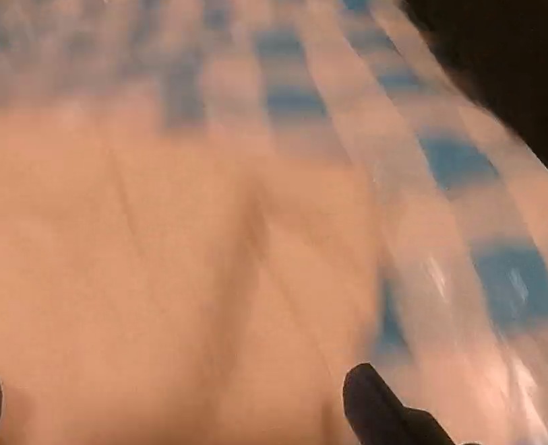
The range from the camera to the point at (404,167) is 300 mm.
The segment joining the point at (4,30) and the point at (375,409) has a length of 802 mm.
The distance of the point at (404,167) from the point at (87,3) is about 603 mm.
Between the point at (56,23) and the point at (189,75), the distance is 356 mm.
